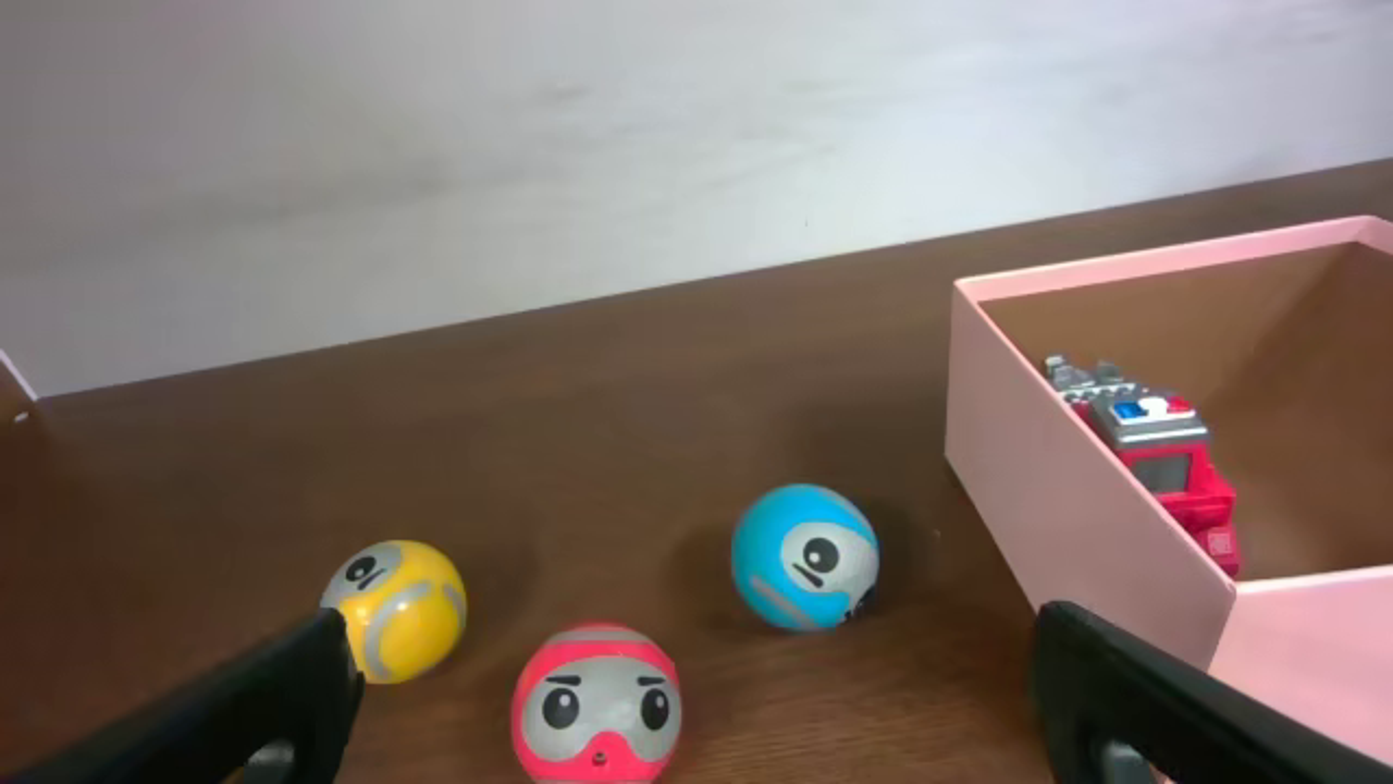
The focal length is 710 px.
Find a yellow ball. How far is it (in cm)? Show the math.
Position in the image: (395, 591)
Edges: (366, 550), (434, 664)
Size in pixels = sqrt((434 - 366)^2 + (664 - 550)^2) = 133 px
Physical size ≈ 5.4 cm
Depth = focal length * physical size / size in pixels = 710 * 5.4 / 133 = 28.8 cm
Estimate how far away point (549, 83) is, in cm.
52.7
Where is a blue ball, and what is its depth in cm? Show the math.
Position in the image: (806, 547)
Edges: (753, 507), (856, 611)
Size in pixels = sqrt((856 - 753)^2 + (611 - 507)^2) = 146 px
Physical size ≈ 5.5 cm
Depth = focal length * physical size / size in pixels = 710 * 5.5 / 146 = 26.7 cm
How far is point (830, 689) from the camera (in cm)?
27.1
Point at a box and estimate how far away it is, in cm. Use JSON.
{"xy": [1241, 319], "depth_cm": 33.2}
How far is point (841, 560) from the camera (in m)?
0.262
